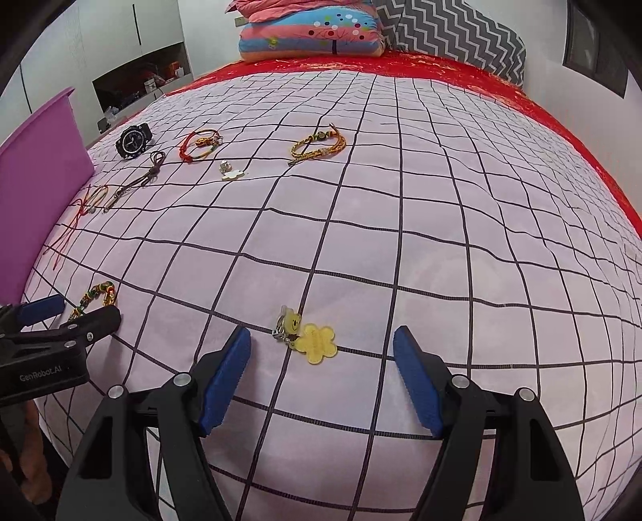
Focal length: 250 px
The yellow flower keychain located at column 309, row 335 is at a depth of 11.6 cm.
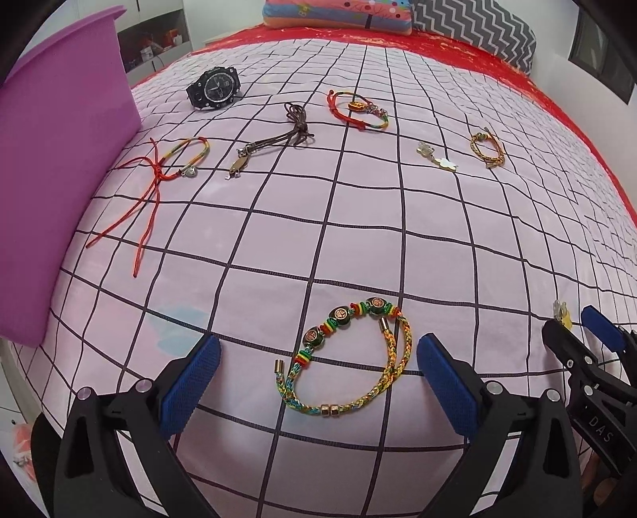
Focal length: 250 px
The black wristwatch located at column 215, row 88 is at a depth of 20.9 cm.
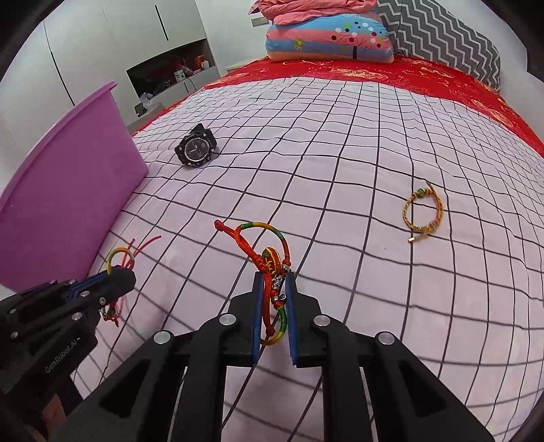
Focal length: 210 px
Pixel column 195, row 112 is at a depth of 46.7 cm.
